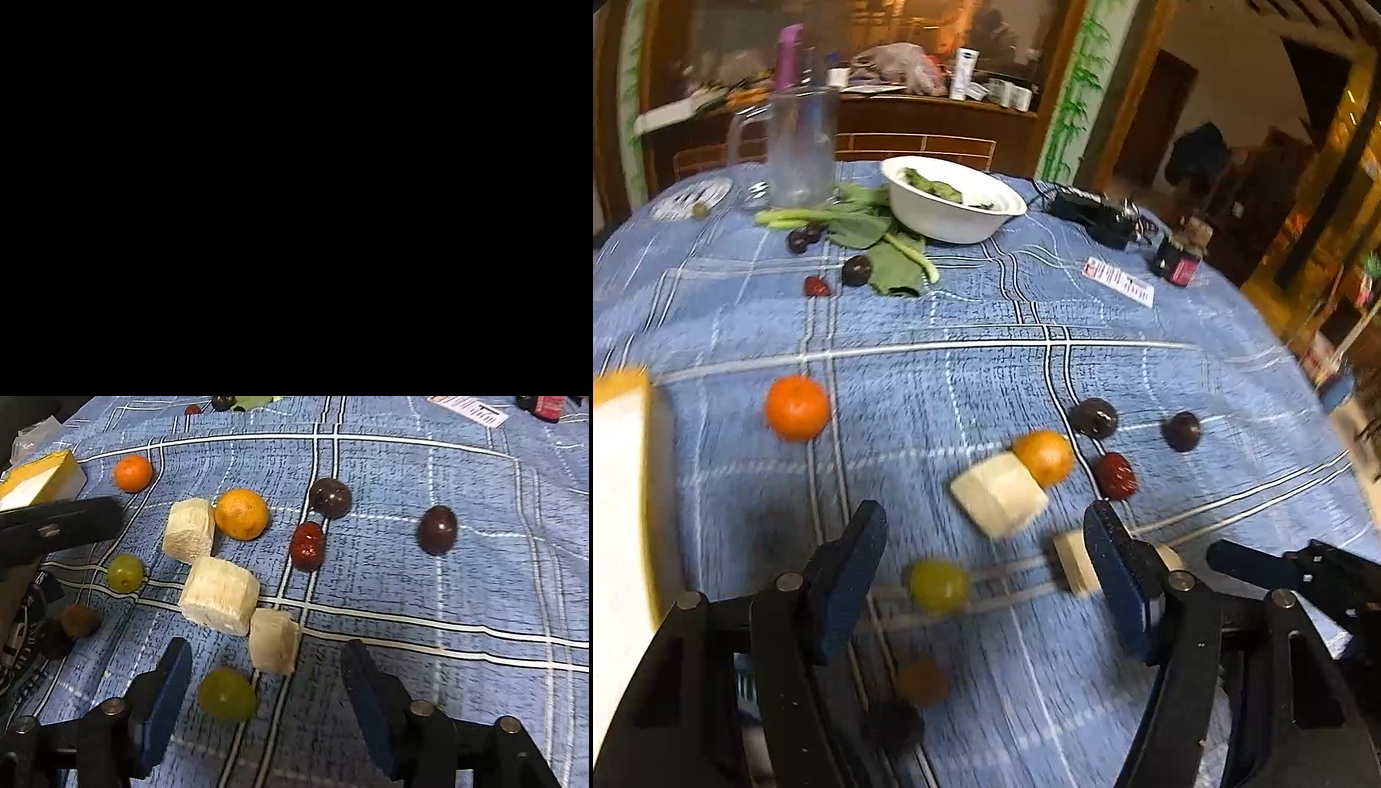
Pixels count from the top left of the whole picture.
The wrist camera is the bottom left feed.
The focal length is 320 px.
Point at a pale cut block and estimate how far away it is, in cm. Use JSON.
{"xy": [189, 530], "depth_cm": 17.8}
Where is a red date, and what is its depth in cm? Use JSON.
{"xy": [307, 546], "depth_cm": 16.9}
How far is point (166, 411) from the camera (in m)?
0.374
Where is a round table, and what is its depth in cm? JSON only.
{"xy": [530, 473], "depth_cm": 16.6}
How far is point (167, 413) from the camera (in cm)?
36.8
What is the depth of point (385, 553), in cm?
17.6
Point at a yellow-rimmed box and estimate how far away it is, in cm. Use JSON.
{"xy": [25, 486], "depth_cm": 32.7}
